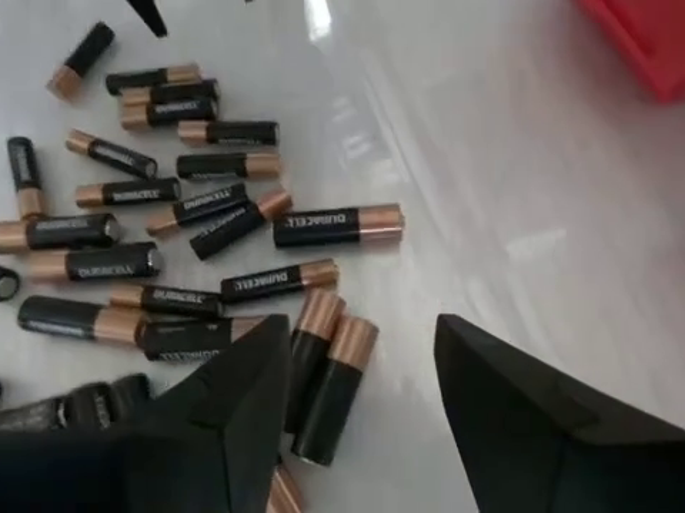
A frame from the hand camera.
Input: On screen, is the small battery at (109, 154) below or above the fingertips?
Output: above
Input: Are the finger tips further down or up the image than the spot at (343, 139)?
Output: down
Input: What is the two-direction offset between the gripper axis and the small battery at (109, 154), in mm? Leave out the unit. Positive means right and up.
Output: (-103, 26)
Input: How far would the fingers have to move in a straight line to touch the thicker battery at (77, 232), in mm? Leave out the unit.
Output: 132
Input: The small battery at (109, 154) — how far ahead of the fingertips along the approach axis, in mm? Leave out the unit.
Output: 104
